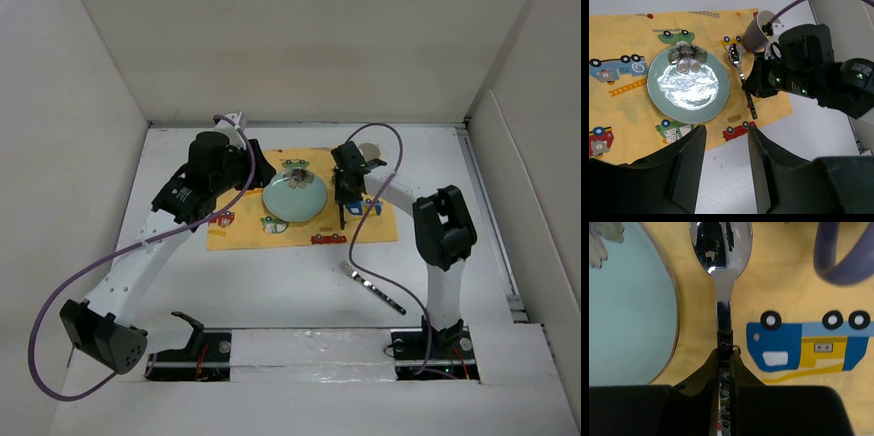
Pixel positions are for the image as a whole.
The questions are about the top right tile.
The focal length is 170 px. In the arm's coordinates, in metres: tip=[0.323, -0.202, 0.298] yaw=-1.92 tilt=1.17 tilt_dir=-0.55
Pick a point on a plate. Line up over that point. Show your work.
Plate: at (687, 84)
Going straight down, the gripper lands at: (678, 143)
Gap right in the image: about 0.012 m
Gap up in the image: about 0.140 m
Image right, in the arm's axes = (cos(yaw), sin(yaw)) = (cos(-1.92), sin(-1.92)) = (-0.342, -0.940)
Image up, in the arm's axes = (-sin(yaw), cos(yaw)) = (0.940, -0.342)
Move = gap right * image right + gap up * image up = 0.012 * (-0.342, -0.940) + 0.140 * (0.940, -0.342) = (0.127, -0.059) m
Target = tip + move = (0.323, -0.202) + (0.127, -0.059) = (0.450, -0.261) m
Length of the move = sqrt(0.127^2 + (-0.059)^2) = 0.140 m
Already lined up (within 0.02 m)? 0.140 >= 0.02, so no
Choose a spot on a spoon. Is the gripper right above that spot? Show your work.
Spoon: at (737, 60)
Going straight down, the gripper lands at: (678, 143)
Gap right in the image: about 0.136 m
Gap up in the image: about 0.222 m
Image right, in the arm's axes = (cos(yaw), sin(yaw)) = (cos(-1.92), sin(-1.92)) = (-0.342, -0.940)
Image up, in the arm's axes = (-sin(yaw), cos(yaw)) = (0.940, -0.342)
Move = gap right * image right + gap up * image up = 0.136 * (-0.342, -0.940) + 0.222 * (0.940, -0.342) = (0.162, -0.204) m
Target = tip + move = (0.323, -0.202) + (0.162, -0.204) = (0.485, -0.406) m
Length of the move = sqrt(0.162^2 + (-0.204)^2) = 0.260 m
Lined up (within 0.02 m)? 0.260 >= 0.02, so no
